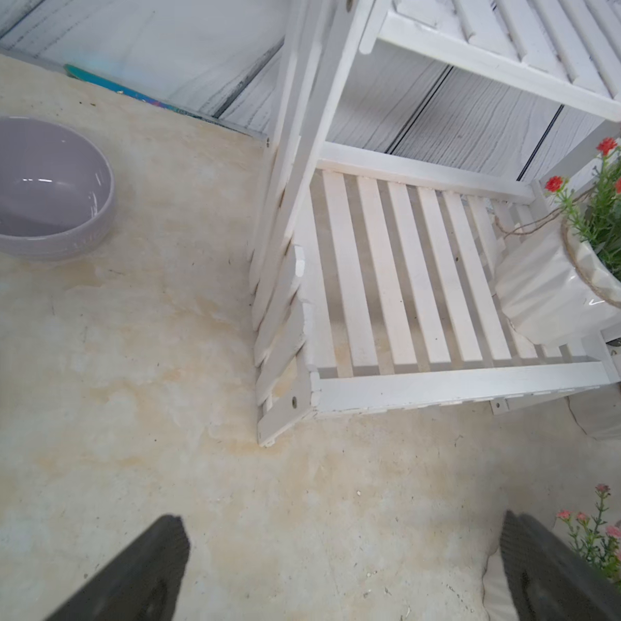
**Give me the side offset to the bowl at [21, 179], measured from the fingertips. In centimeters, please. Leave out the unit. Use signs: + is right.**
-27.4

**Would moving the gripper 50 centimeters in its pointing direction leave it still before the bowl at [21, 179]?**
no

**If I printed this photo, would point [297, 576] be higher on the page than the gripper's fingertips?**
no

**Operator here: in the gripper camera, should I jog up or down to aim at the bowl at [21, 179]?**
up

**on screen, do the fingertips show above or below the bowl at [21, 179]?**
below

